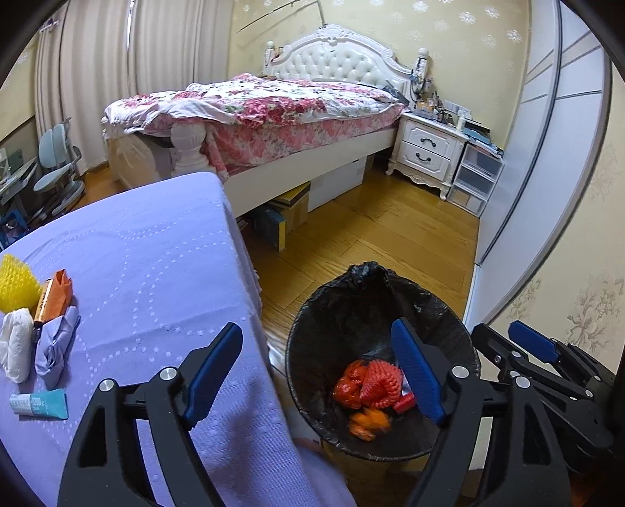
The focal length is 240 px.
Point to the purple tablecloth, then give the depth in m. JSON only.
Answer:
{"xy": [156, 266], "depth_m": 0.176}

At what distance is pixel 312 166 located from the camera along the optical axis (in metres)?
1.04

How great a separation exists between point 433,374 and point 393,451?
0.724ft

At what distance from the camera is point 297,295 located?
898 millimetres

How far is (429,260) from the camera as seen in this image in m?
1.12

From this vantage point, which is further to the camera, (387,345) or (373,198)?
(373,198)

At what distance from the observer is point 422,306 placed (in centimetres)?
34.9

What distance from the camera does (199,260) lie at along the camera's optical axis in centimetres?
18.4

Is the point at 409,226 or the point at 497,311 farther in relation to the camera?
the point at 409,226

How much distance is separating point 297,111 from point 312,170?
1.097ft

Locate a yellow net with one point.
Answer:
(17, 283)

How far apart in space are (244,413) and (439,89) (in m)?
2.35

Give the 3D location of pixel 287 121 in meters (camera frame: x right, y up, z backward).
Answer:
(-0.086, 0.448, -0.726)

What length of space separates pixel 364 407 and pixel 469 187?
1811 millimetres

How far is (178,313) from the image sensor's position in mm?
146

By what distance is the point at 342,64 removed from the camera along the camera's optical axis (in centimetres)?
177.7

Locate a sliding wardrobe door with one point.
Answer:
[548, 156]

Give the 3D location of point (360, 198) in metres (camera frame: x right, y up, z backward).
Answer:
(0.304, 0.349, -1.482)

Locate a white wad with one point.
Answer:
(15, 344)

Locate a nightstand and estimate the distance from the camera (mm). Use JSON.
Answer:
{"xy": [430, 152], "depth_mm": 1511}

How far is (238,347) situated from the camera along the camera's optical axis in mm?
111

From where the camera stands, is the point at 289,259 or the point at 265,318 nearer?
the point at 265,318

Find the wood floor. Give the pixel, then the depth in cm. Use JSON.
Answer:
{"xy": [383, 230], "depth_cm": 126.2}
